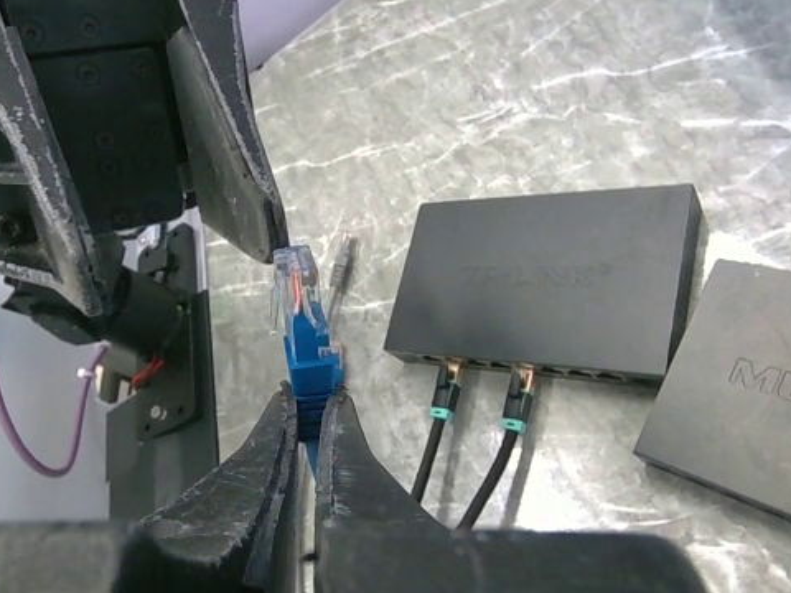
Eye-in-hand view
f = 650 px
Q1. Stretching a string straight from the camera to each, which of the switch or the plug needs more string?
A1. the switch

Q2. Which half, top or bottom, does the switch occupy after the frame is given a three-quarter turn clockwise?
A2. top

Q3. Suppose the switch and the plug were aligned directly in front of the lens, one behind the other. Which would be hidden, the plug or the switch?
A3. the switch

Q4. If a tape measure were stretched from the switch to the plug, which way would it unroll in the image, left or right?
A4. left

